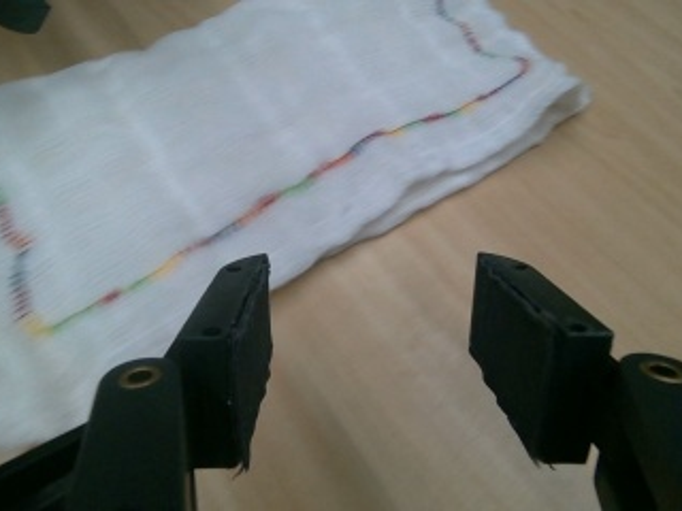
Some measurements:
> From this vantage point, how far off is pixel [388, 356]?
The camera is 16.1 centimeters from pixel [388, 356].
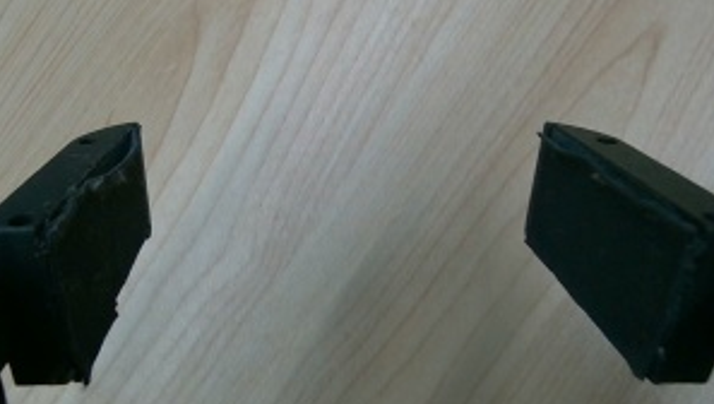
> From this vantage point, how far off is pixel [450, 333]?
The camera is 13.2 centimeters from pixel [450, 333].
